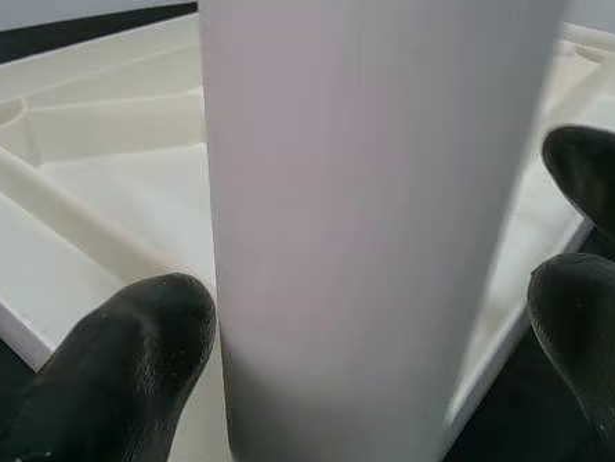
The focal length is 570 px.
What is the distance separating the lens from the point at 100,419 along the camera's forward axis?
0.064 m

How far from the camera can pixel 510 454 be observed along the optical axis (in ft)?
0.532

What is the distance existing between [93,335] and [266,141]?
34mm

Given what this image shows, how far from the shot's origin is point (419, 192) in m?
0.065

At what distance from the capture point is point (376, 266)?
0.070 meters

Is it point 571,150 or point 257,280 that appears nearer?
point 257,280

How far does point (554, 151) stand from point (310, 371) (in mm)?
107

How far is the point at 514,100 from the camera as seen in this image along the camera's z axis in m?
0.062

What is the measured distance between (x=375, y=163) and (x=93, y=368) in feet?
0.137

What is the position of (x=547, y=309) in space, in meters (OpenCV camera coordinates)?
(0.039, 0.013, 0.090)

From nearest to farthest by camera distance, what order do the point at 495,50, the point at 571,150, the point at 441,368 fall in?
1. the point at 495,50
2. the point at 441,368
3. the point at 571,150

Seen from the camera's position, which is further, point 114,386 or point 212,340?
point 212,340

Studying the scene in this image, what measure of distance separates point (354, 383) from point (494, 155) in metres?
0.036

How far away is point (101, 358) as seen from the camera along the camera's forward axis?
7.0 centimetres

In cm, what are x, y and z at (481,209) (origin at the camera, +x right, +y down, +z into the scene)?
(2.2, -0.3, 7.1)

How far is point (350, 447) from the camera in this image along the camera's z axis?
8.4 cm

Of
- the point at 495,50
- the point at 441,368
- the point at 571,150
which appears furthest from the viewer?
the point at 571,150

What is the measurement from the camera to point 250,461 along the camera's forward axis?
92 mm

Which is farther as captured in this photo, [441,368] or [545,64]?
[441,368]

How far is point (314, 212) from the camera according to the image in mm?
67

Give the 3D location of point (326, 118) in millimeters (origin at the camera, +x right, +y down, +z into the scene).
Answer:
(2, -12, 61)
